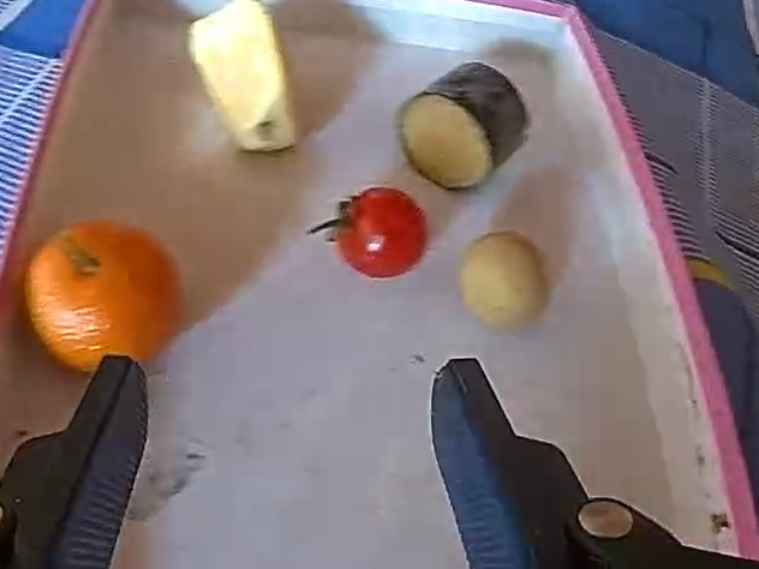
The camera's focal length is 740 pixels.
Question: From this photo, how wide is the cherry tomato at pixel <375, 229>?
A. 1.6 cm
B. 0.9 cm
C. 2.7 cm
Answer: C. 2.7 cm

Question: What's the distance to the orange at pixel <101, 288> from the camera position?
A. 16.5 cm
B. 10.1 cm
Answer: A. 16.5 cm

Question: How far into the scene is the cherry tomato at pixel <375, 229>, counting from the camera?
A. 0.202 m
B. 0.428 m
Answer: A. 0.202 m

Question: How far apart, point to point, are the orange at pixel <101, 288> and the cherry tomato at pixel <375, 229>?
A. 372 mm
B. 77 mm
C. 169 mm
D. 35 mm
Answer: B. 77 mm

